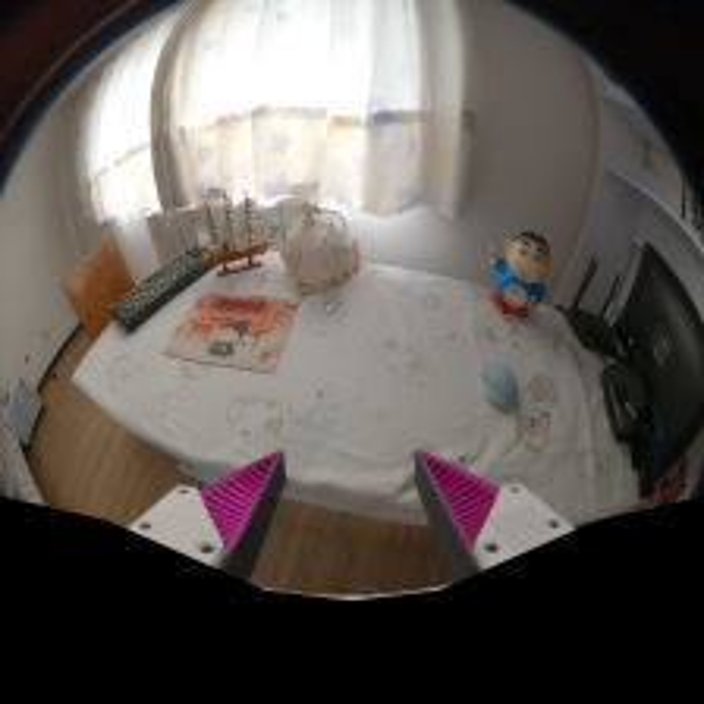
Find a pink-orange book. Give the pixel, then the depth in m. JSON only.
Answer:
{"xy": [234, 328], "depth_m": 0.526}

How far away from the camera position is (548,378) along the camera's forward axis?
1.564 feet

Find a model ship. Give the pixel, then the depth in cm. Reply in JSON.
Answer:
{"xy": [227, 237], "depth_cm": 59.4}

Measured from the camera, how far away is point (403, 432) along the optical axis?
1.315 ft

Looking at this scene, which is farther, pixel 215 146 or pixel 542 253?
pixel 215 146

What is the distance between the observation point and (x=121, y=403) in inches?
14.75

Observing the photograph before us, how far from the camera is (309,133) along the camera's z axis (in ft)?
2.139

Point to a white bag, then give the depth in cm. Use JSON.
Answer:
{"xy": [319, 246], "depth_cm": 55.6}

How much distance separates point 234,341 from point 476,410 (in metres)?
0.463

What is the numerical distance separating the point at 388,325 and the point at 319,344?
0.148 meters

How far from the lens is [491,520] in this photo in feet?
0.247

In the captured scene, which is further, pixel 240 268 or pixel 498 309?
pixel 240 268

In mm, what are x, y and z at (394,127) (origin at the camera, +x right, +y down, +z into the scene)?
(107, -567, 514)

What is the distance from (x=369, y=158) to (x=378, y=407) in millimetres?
634

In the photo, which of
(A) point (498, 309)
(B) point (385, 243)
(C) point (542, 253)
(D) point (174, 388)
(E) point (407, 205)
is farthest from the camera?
(B) point (385, 243)

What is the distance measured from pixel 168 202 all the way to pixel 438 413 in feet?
3.582

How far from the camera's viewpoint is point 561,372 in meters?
0.489

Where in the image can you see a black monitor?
[645,341]

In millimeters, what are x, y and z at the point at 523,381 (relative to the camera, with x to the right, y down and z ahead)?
(342, 62, 472)

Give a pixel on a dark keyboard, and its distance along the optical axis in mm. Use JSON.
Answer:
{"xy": [165, 290], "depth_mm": 555}

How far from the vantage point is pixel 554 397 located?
0.444 meters

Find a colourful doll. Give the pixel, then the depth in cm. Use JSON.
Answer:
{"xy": [517, 278], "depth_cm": 53.5}

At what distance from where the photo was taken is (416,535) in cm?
89.0
